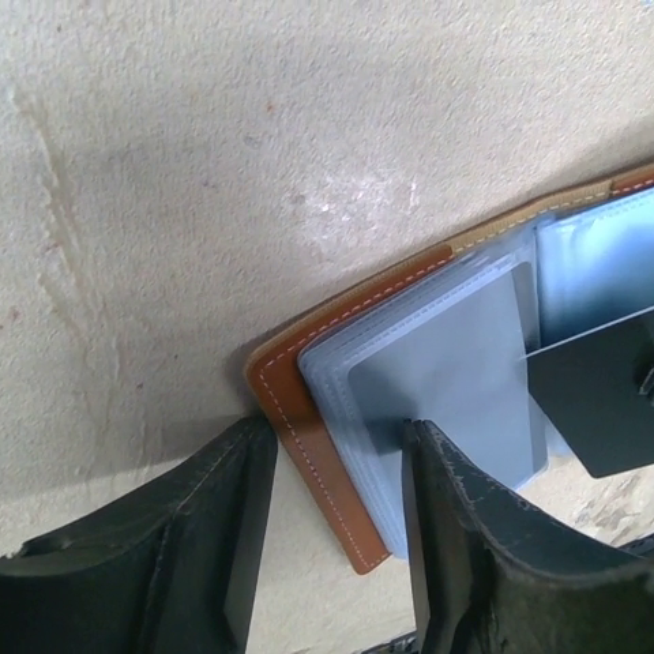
**Relative to the TCP, is the pale grey card @ (453, 360) off to the right? Format: JSON**
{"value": true}

**how far is the dark rectangle @ (630, 395) off the gripper centerline, left or right (centimetres)? Roughly is fine. Format: JSON Count right as positive.**
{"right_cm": 8}

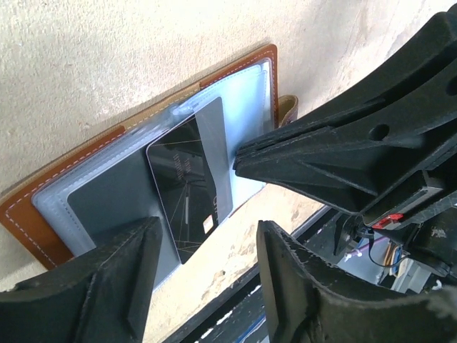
**how far is the dark credit card @ (191, 188) off the gripper centerline, left or right (centimetres)? Roughly is fine. Format: JSON Use signs: + is right.**
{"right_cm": -1}

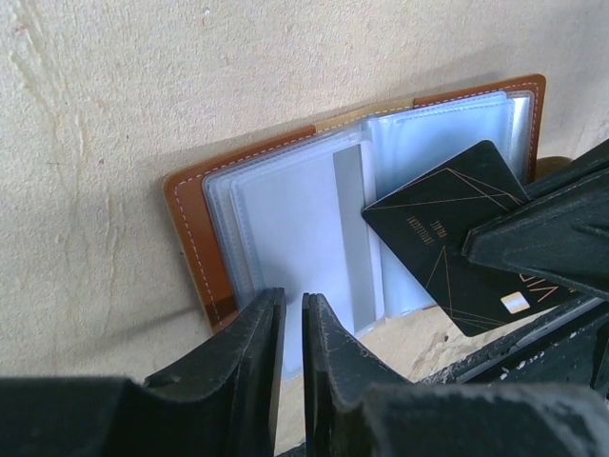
**how far is the grey strip @ (352, 219) off the gripper centerline, left or right (centimetres)? Roughly is fine. Format: JSON Use signs: + is right.**
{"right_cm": 2}

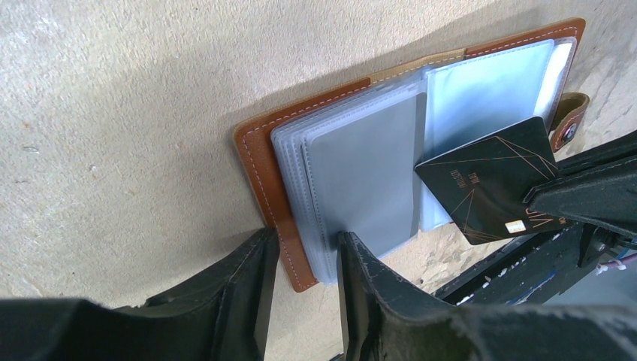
**how far is the grey card @ (368, 180) off the gripper centerline, left or right (centimetres)? Roughly is fine. Format: JSON Count right as positive.**
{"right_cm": 3}

